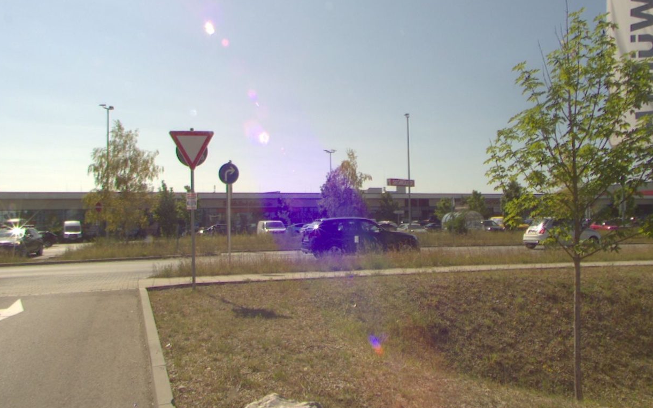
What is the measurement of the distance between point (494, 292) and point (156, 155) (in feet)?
91.6

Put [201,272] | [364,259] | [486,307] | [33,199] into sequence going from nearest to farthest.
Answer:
[486,307] → [201,272] → [364,259] → [33,199]

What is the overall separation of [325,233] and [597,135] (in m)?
11.5

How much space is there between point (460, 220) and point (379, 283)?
29.4 meters

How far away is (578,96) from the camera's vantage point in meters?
7.27

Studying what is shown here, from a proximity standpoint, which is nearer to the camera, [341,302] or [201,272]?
[341,302]

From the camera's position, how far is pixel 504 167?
25.0ft

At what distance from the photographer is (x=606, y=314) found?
10543mm

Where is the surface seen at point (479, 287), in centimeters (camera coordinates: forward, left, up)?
(1078, -312, -165)

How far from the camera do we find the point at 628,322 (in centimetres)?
1052

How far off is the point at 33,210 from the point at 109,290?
235 ft

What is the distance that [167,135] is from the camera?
32.2ft

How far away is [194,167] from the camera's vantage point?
32.5ft

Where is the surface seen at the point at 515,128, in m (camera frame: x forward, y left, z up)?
(7.62, -2.70, 1.03)

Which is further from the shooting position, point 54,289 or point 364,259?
point 364,259

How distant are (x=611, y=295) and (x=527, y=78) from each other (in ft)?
19.1

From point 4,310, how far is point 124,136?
28934mm

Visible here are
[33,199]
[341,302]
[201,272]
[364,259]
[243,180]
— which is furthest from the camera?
[33,199]

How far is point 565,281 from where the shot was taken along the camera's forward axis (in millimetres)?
11427

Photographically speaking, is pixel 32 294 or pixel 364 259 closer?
pixel 32 294

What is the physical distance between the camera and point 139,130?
3521 cm

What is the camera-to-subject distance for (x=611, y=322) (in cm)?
1037

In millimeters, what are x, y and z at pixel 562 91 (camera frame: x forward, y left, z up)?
(7084, -3127, 1435)
